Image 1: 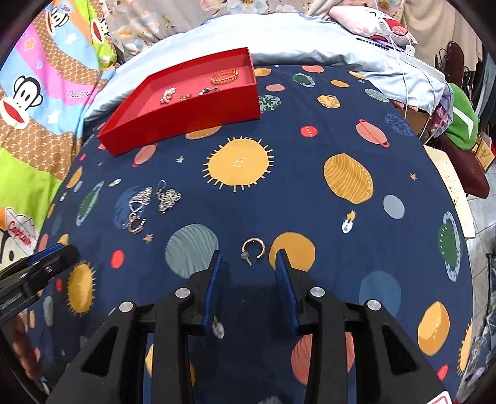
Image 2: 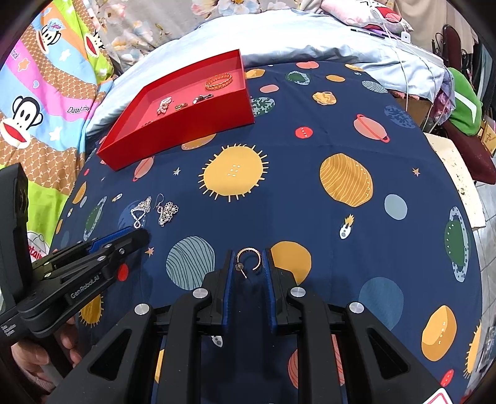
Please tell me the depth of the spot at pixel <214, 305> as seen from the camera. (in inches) 2.9 in
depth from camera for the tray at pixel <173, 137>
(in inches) 8.8 in
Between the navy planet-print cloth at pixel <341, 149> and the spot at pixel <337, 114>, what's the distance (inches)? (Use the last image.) 2.5 in
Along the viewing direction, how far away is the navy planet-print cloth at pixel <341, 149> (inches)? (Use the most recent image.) 6.7 in
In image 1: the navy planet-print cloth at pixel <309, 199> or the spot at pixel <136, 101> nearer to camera The navy planet-print cloth at pixel <309, 199>
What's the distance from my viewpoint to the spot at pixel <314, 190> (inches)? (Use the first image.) 6.3 in
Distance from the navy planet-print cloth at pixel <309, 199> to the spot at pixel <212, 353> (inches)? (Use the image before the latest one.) 5.7 in
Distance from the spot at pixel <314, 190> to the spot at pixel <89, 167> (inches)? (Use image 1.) 14.5 in
